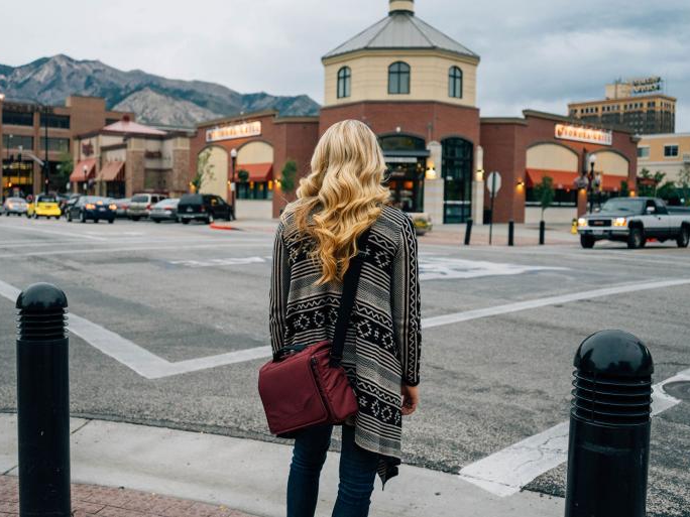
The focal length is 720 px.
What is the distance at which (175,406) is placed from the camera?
218 inches

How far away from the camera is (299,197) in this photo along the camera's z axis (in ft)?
9.98

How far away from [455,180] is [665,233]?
21303mm

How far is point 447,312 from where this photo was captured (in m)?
9.75

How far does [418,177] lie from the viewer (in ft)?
143

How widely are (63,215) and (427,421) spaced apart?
48790mm

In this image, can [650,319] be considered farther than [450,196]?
No

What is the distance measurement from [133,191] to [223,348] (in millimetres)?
59932

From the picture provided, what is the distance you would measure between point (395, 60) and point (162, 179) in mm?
30670

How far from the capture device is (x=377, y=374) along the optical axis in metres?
2.83

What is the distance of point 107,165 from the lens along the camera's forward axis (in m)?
71.7

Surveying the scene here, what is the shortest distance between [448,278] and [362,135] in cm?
1074

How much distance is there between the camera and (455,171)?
4453cm

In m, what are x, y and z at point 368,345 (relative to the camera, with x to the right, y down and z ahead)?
(0.09, 0.34, 2.83)

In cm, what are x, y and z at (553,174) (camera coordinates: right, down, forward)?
(1423, -572, 4944)

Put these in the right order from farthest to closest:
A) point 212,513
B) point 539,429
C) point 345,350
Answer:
point 539,429 → point 212,513 → point 345,350

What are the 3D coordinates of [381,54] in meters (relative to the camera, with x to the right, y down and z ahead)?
(2.19, -12.10, 42.97)

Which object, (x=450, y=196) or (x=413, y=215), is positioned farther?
(x=450, y=196)

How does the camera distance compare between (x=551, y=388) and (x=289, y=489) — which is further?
(x=551, y=388)

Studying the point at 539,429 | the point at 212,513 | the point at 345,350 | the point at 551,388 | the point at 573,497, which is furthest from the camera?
the point at 551,388

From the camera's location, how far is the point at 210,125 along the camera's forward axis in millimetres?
56687

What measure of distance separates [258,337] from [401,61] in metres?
37.4

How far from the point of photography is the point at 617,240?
77.4ft
